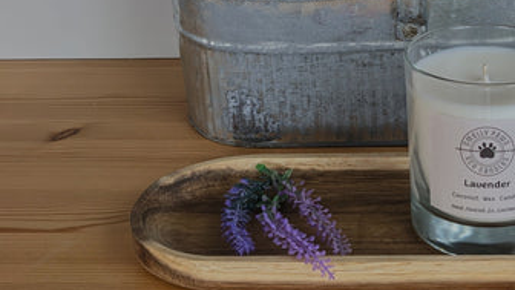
The distance from the camera to the wooden oval tray located at (388,235) is 24.8in.
Between the galvanized metal planter located at (365,59) and the clear glass candle jar, the object deeper in the scene is the galvanized metal planter.
The lavender sprig on tray located at (279,221) appears at a camera distance of 24.1in.
In camera coordinates, the spot at (212,3) has a depth of 27.4in.
Taking depth into account, the clear glass candle jar located at (486,137) and the galvanized metal planter located at (365,59) are 5.2in apart.
